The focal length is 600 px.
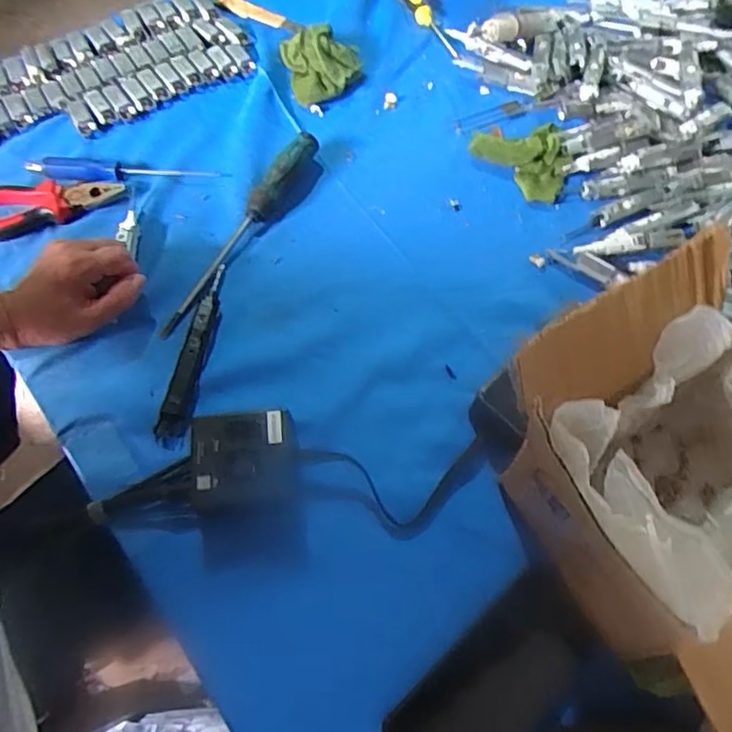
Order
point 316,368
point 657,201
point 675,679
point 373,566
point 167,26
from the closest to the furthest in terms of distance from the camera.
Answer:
point 675,679
point 373,566
point 316,368
point 657,201
point 167,26

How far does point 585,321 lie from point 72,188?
48.9cm

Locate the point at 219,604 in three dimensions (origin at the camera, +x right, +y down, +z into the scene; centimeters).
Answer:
(-11.3, 18.4, 46.5)

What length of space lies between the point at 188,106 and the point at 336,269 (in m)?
0.261

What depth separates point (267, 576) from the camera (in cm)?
46.8

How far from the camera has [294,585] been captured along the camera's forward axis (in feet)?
1.537

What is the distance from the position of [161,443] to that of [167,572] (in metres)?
0.102

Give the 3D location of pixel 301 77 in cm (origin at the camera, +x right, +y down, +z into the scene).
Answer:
(-7.2, -31.9, 66.6)

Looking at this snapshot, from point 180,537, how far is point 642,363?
14.57 inches

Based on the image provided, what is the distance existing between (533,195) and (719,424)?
0.281m

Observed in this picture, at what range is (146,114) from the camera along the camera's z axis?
642 millimetres

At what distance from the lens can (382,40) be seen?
0.700m

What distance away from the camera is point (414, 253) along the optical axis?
0.589 m

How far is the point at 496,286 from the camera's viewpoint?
0.575m

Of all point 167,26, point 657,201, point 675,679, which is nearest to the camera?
point 675,679

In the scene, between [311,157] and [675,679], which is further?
[311,157]

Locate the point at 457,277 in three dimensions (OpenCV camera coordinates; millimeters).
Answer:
(88, -85, 577)

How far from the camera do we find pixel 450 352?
0.538 meters

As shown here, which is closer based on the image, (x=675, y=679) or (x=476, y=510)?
(x=675, y=679)

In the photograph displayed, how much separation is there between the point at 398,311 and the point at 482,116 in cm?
26.0

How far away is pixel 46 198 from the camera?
57.6 centimetres

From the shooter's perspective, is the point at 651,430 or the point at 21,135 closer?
the point at 651,430

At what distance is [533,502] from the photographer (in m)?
0.447
